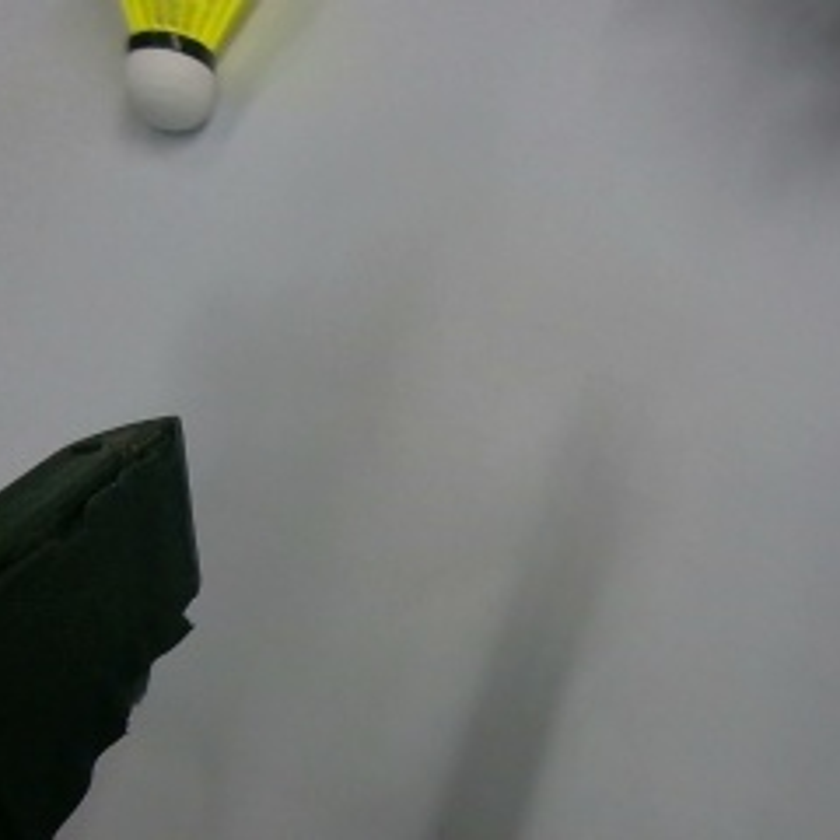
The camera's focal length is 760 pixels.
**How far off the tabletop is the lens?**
It's 8.1 inches up.

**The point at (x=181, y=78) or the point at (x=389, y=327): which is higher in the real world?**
It's the point at (x=181, y=78).

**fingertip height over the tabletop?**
The drop is 3.8 inches.

